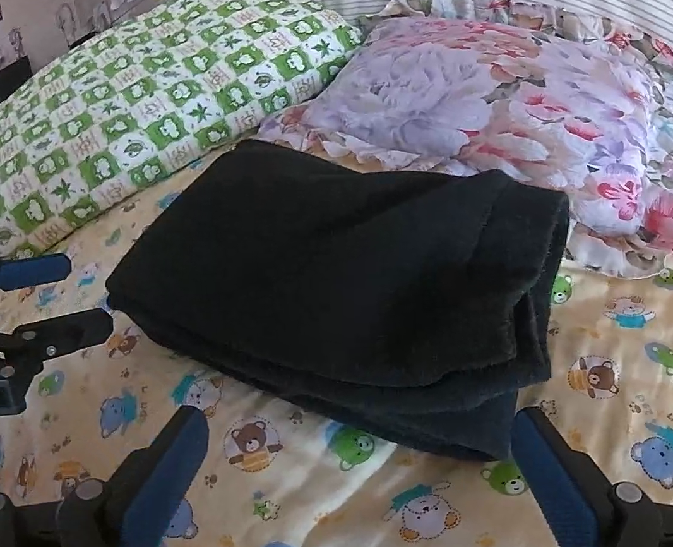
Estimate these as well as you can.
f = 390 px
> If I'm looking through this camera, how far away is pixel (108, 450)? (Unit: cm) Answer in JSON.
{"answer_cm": 18.2}
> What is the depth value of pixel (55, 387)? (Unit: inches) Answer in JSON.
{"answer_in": 8.6}
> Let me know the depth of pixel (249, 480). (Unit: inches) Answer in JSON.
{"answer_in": 6.6}
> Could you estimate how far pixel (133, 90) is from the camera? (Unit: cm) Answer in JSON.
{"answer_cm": 41.2}
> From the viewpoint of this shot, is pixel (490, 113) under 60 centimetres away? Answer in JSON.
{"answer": true}
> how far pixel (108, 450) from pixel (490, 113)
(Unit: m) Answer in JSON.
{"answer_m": 0.374}
